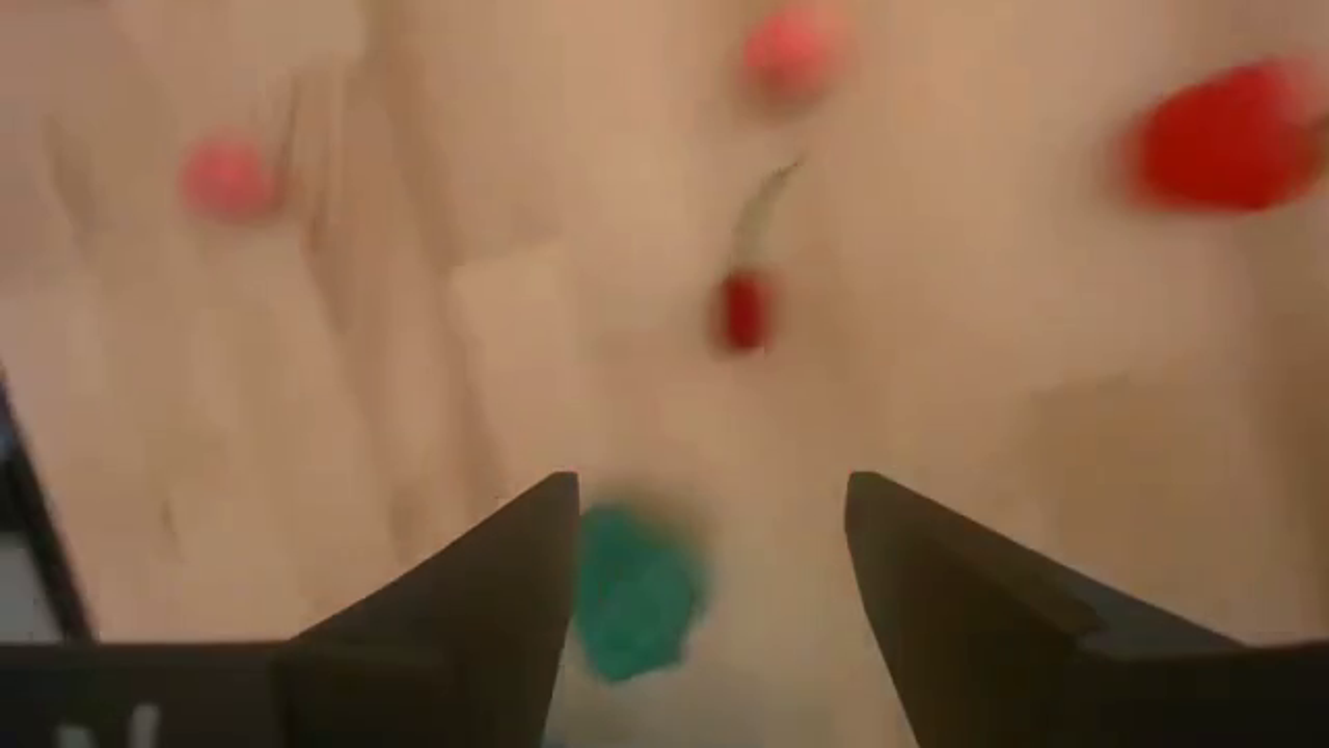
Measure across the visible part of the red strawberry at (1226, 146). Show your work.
True size ≈ 3.7 cm
Edges: (1211, 79), (1242, 211)
Size in pixels = √((1242 − 1211)² + (211 − 79)²) = 136 px
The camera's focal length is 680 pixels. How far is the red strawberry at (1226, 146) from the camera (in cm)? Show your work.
Depth = focal length × true size ÷ size in pixels = 680 × 3.7 ÷ 136 = 18.5 cm
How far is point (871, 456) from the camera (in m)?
0.223
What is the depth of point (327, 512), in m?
0.258
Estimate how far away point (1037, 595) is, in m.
0.066
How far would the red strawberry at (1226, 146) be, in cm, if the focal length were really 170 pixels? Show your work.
Depth = focal length × true size ÷ size in pixels = 170 × 3.7 ÷ 136 = 4.6 cm
